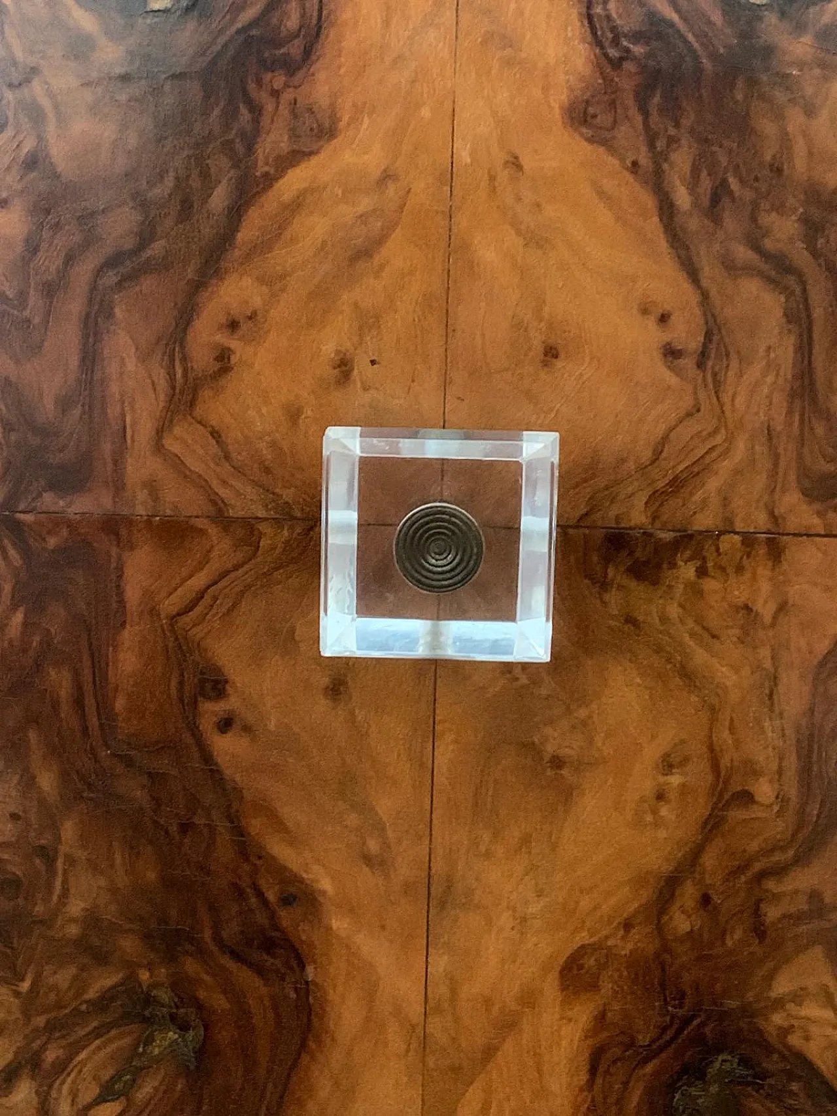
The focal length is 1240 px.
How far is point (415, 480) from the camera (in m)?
0.327
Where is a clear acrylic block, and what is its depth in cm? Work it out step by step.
Location: (439, 542)
Edge pixels: (323, 538), (552, 549)
Span in pixels = √((552 − 323)² + (549 − 538)²) = 229 px
Actual span ≈ 6.1 cm
Depth = focal length × actual span ÷ span in pixels = 1240 × 6.1 ÷ 229 = 33.0 cm
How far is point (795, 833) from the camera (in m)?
0.338
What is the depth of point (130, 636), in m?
0.342
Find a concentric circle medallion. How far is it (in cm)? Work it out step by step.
Location: (439, 547)
Edge pixels: (423, 505), (453, 590)
Span in pixels = √((453 − 423)² + (590 − 505)²) = 90 px
Actual span ≈ 2.4 cm
Depth = focal length × actual span ÷ span in pixels = 1240 × 2.4 ÷ 90 = 33.1 cm
